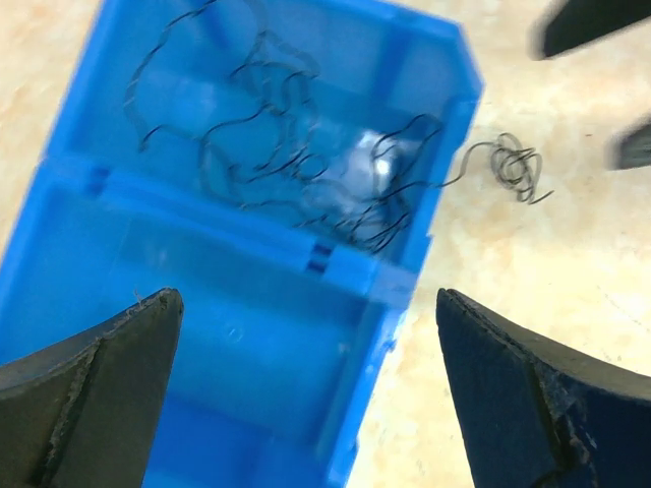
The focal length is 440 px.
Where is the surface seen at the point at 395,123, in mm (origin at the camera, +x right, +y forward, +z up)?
(56, 356, 97)

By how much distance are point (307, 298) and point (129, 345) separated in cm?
24.8

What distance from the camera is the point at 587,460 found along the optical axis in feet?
0.23

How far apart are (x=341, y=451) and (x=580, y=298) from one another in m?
0.22

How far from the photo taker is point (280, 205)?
34.9cm

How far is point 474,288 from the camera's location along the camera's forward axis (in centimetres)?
35.5

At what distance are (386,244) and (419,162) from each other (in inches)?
2.67

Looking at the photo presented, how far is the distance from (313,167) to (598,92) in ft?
0.79

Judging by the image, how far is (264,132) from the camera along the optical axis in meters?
0.35

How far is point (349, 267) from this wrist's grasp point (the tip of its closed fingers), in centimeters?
9.7

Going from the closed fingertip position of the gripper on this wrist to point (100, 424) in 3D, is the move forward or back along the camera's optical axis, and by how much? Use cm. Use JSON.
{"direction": "back", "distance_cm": 5.7}

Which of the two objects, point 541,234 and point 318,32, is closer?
point 318,32

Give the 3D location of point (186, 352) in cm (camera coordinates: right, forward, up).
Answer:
(-11.2, 34.9, -8.7)

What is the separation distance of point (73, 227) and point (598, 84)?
1.353 ft

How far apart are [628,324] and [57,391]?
0.40 meters

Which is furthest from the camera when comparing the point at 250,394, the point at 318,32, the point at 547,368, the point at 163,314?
the point at 250,394

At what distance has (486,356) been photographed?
0.11 meters

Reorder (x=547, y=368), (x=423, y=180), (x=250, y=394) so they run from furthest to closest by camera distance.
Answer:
(x=250, y=394), (x=423, y=180), (x=547, y=368)

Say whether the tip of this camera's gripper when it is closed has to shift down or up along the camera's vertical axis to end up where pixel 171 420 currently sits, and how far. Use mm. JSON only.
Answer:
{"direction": "down", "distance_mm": 104}

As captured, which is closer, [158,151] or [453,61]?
[453,61]

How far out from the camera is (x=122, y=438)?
103mm

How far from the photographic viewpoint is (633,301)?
355 millimetres

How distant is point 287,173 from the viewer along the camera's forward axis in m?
0.35

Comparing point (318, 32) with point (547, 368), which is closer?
point (547, 368)

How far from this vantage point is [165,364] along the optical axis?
13.3 cm

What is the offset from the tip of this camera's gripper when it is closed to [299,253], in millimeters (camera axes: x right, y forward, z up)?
(-8, 95, 14)

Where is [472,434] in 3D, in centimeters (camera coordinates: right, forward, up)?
(3.9, 11.7, -5.0)
